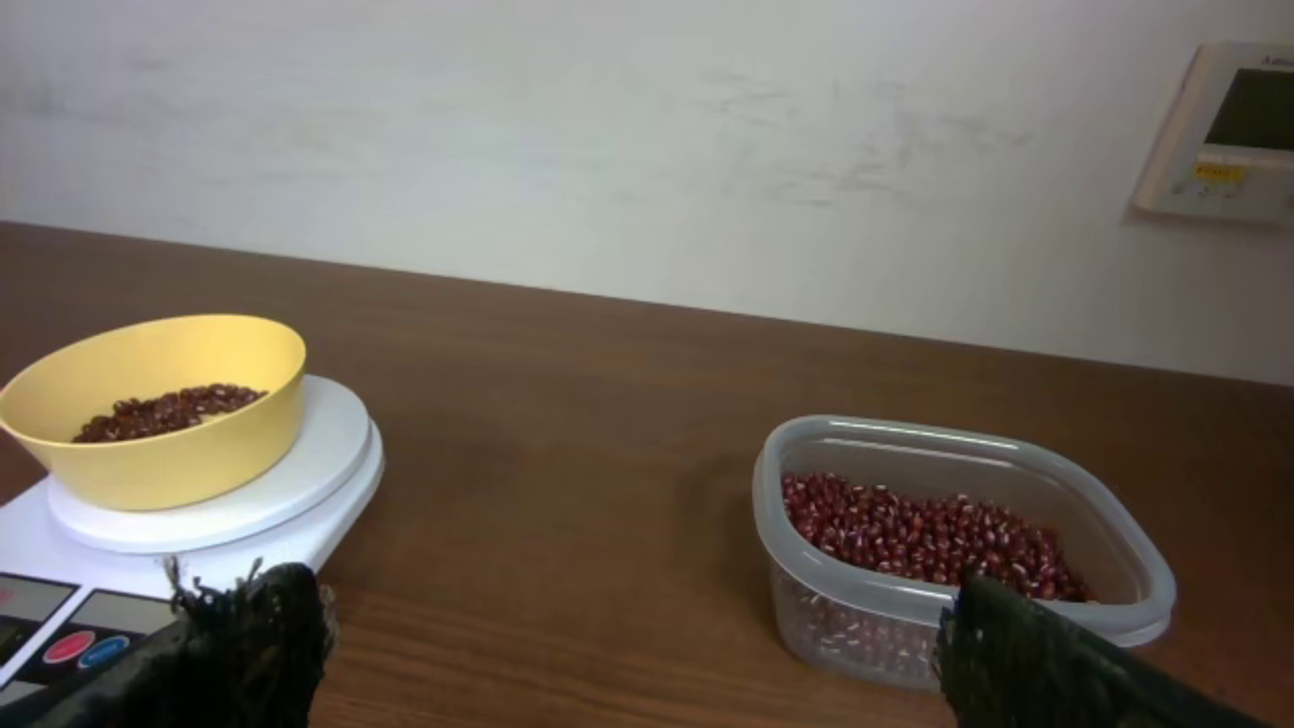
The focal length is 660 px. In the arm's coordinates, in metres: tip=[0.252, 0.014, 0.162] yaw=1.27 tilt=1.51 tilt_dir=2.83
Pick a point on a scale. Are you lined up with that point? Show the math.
Scale: pixel (87, 547)
Spot straight below the gripper: below the picture
Error right in the picture ≈ -0.235 m
Error up in the picture ≈ 0.147 m
Picture right, in the arm's axes = (cos(yaw), sin(yaw)) = (cos(1.27), sin(1.27)) = (0.296, 0.955)
Picture up, in the arm's axes = (-sin(yaw), cos(yaw)) = (-0.955, 0.296)
Move = error right × picture right + error up × picture up = -0.235 × (0.296, 0.955) + 0.147 × (-0.955, 0.296) = (-0.210, -0.181) m
Goal = tip + move = (0.252, 0.014) + (-0.210, -0.181) = (0.042, -0.167) m
Distance to move = √((-0.210)² + (-0.181)²) = 0.277 m
Lined up (within 0.02 m)? 0.277 ≥ 0.02, so no
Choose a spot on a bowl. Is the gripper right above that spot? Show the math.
Bowl: pixel (146, 360)
Spot straight below the gripper: below the picture
Error right in the picture ≈ -0.255 m
Error up in the picture ≈ 0.234 m
Picture right, in the arm's axes = (cos(yaw), sin(yaw)) = (cos(1.27), sin(1.27)) = (0.296, 0.955)
Picture up, in the arm's axes = (-sin(yaw), cos(yaw)) = (-0.955, 0.296)
Move = error right × picture right + error up × picture up = -0.255 × (0.296, 0.955) + 0.234 × (-0.955, 0.296) = (-0.299, -0.174) m
Goal = tip + move = (0.252, 0.014) + (-0.299, -0.174) = (-0.047, -0.160) m
Distance to move = √((-0.299)² + (-0.174)²) = 0.346 m
Lined up (within 0.02 m)? 0.346 ≥ 0.02, so no
